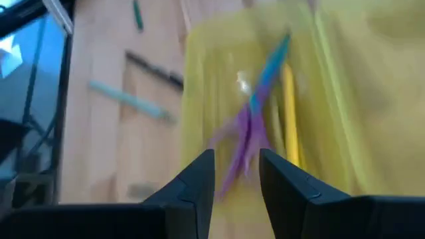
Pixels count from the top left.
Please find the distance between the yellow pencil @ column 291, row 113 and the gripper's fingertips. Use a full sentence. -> The yellow pencil @ column 291, row 113 sits 12.6 centimetres from the gripper's fingertips.
